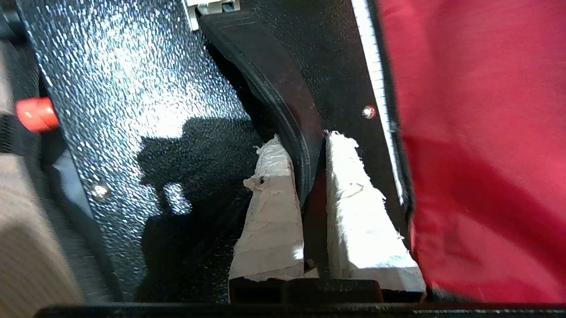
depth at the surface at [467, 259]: 23.9 centimeters.
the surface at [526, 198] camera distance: 19.5 centimeters.
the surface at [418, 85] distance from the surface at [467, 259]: 15.3 centimeters.
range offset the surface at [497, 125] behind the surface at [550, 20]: 3.9 centimeters.
